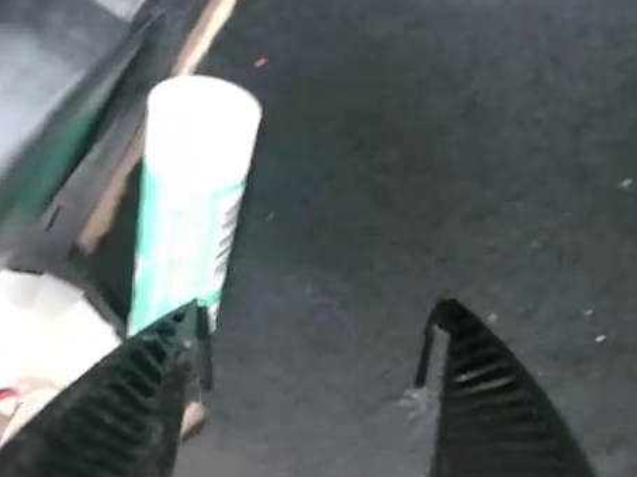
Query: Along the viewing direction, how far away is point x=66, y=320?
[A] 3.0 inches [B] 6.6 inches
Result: B
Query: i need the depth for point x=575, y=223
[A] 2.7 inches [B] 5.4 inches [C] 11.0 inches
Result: B
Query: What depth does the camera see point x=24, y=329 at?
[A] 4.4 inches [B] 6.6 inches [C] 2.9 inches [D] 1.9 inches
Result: B
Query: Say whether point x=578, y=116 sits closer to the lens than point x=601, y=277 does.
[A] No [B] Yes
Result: B
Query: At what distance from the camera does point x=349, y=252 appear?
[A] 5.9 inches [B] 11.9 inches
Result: A
